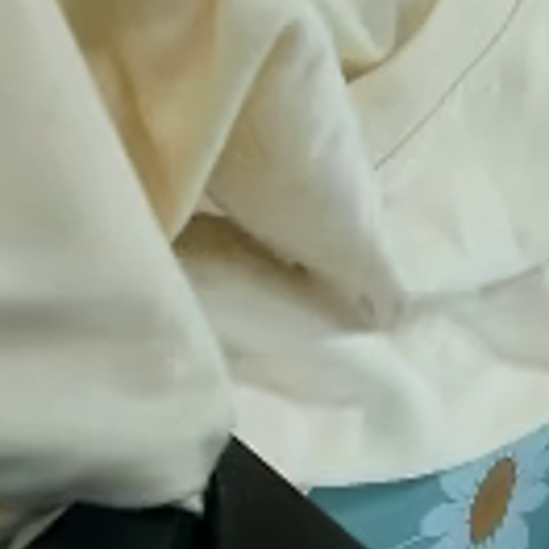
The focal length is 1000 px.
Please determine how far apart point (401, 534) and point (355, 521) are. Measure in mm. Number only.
36
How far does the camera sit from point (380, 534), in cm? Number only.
35.5
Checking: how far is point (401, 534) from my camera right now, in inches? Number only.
14.5
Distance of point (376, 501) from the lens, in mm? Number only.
346
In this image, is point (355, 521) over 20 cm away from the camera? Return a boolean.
True
